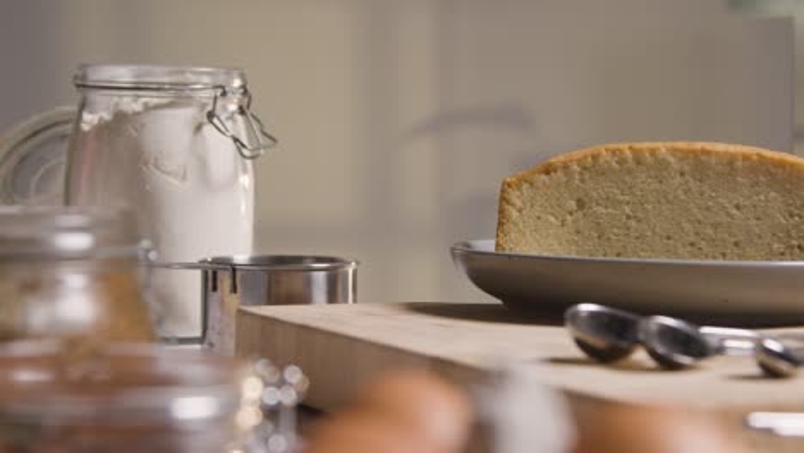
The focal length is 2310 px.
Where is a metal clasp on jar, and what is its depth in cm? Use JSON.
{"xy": [249, 120], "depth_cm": 142.0}
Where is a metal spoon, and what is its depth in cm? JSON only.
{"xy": [653, 335], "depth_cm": 99.4}
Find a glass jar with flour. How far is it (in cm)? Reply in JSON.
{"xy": [169, 169], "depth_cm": 137.8}
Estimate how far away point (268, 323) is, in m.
1.165
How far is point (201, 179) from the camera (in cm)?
139.2
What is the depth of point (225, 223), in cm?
138.8
